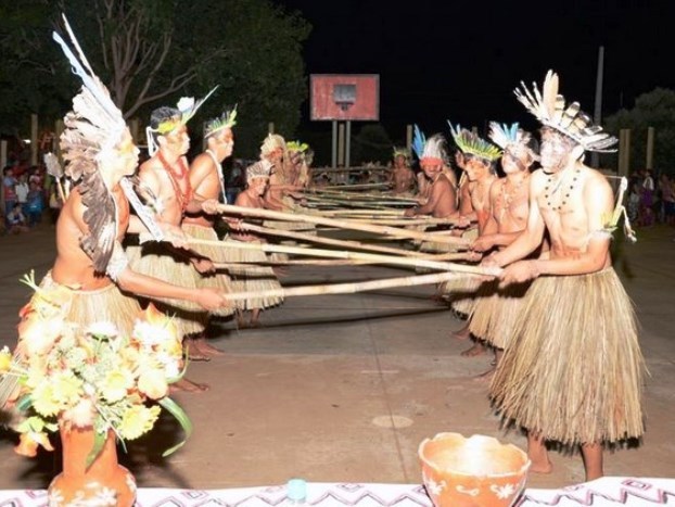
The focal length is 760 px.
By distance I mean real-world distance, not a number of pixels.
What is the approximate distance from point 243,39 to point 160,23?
2736mm

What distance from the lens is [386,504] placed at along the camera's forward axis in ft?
6.78

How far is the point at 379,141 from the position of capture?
31.0 metres

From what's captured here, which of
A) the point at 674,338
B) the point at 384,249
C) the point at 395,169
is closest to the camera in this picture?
the point at 384,249

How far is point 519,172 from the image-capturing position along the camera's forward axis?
198 inches

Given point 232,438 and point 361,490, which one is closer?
point 361,490

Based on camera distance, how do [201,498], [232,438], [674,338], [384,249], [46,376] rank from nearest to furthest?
[46,376] → [201,498] → [232,438] → [384,249] → [674,338]

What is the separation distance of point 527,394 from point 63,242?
6.97 ft

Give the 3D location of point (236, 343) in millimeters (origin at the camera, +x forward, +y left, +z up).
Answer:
(6074, 816, -724)

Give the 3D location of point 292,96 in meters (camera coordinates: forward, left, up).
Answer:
(25.45, 1.52, 5.30)

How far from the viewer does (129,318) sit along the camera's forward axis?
3213 millimetres

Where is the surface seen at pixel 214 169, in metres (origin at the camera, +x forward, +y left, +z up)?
(5.50, 0.90, 0.61)

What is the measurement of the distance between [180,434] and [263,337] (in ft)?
7.44

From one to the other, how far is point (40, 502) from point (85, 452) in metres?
0.31

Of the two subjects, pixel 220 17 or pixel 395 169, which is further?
pixel 220 17

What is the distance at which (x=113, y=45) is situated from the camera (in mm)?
18062

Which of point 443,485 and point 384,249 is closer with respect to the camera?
point 443,485

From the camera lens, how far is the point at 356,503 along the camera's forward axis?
206 cm

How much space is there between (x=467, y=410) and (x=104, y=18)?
1655 cm

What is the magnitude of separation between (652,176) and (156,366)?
17.2 meters

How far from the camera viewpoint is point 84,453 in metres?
1.84

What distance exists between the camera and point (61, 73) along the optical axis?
739 inches

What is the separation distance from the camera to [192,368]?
5.35 m
